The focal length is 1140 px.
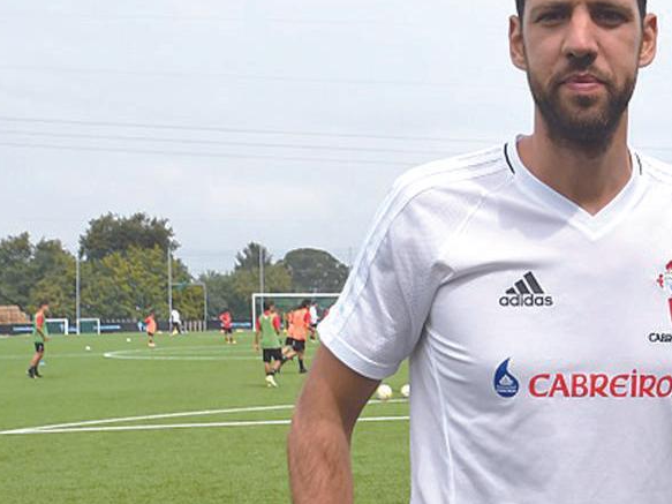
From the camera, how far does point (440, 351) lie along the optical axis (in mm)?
2075

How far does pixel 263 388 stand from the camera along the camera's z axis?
20.8 meters

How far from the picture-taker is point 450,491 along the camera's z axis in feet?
6.64

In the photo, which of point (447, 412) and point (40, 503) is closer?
point (447, 412)

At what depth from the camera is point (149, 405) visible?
17.4 metres

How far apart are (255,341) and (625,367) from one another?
39670mm

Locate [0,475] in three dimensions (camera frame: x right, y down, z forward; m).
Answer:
(-3.10, 2.07, 10.54)

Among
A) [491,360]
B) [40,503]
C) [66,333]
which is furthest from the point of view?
[66,333]

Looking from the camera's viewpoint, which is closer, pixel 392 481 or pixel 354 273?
pixel 354 273

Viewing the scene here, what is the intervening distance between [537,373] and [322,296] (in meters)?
62.3

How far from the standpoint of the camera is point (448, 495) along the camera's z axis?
202cm

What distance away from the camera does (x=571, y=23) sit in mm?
1998

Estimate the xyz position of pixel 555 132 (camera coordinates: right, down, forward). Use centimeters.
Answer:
(39, -22, 206)

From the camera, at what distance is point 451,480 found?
2.03m

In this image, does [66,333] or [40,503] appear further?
[66,333]

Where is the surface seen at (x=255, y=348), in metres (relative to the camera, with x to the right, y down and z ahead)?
(-2.82, 3.39, 39.91)

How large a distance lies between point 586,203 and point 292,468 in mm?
739

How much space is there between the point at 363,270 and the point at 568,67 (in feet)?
1.72

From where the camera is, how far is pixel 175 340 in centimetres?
5467

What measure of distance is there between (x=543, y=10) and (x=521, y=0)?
87 mm

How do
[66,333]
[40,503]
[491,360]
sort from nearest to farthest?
[491,360], [40,503], [66,333]

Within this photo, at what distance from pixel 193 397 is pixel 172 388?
2.32 m

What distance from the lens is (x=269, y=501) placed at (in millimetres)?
8910
